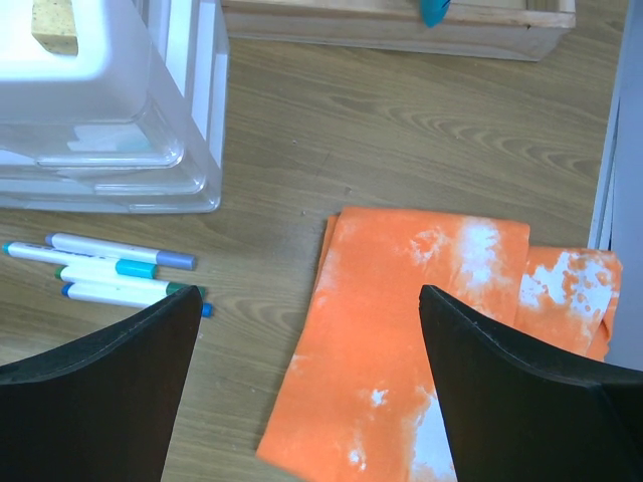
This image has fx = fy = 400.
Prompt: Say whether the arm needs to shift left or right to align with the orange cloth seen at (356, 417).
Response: Right, that's it.

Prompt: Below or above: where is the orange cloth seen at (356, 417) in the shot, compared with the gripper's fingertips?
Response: The orange cloth seen at (356, 417) appears below the gripper's fingertips in the shot.

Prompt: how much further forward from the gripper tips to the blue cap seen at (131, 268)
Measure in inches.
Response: Around 4.6 in to go.

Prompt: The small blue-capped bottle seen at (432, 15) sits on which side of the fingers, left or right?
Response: That's right.

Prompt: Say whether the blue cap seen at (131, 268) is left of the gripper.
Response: Yes.

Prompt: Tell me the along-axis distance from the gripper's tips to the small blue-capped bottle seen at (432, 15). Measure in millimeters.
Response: 274 mm ahead.

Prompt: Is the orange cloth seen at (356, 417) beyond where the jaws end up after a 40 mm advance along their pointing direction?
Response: No.

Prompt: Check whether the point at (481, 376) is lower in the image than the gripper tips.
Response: Yes.

